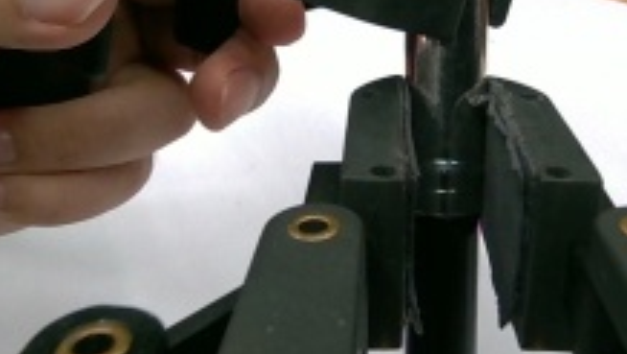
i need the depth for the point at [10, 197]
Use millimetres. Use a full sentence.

In camera coordinates, the point at [10, 197] has a depth of 160 mm.

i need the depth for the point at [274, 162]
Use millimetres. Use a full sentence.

In camera coordinates, the point at [274, 162] has a depth of 343 mm.

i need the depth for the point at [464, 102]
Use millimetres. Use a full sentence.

In camera coordinates, the point at [464, 102] has a depth of 85 mm.

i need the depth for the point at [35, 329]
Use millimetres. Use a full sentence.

In camera coordinates, the point at [35, 329] has a depth of 265 mm.

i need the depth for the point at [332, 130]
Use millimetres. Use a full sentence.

In camera coordinates, the point at [332, 130] has a depth of 362 mm.

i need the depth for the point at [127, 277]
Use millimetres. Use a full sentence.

In camera coordinates, the point at [127, 277] has a depth of 282 mm.

